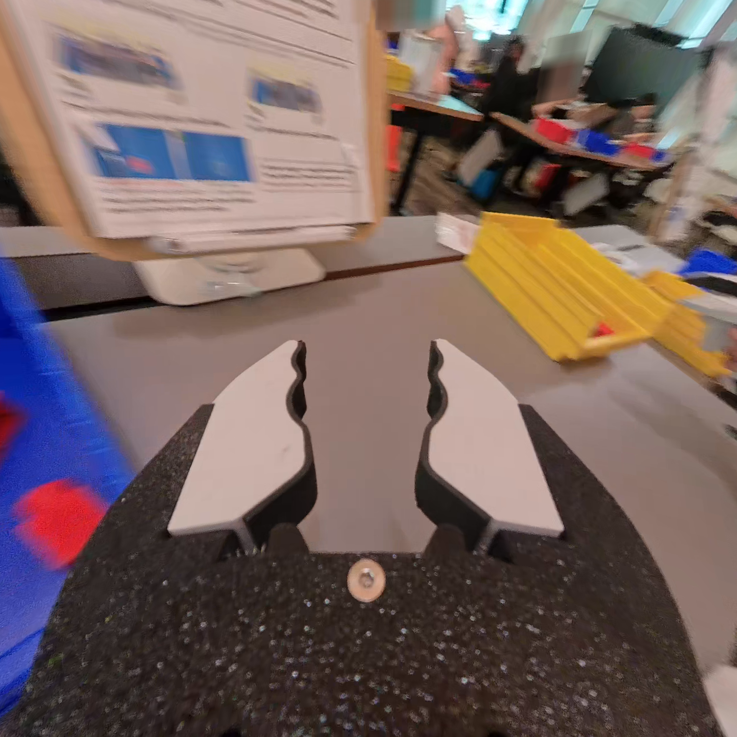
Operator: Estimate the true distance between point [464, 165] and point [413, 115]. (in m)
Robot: approx 1.557 m
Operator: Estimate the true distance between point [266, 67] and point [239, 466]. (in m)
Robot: approx 0.370 m
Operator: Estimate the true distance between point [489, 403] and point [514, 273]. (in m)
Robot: approx 0.518 m
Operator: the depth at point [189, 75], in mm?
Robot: 252 mm or so.
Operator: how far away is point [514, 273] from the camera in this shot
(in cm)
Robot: I'd estimate 52.9 cm.
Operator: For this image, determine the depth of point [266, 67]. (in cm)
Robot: Somewhere near 28.2 cm.
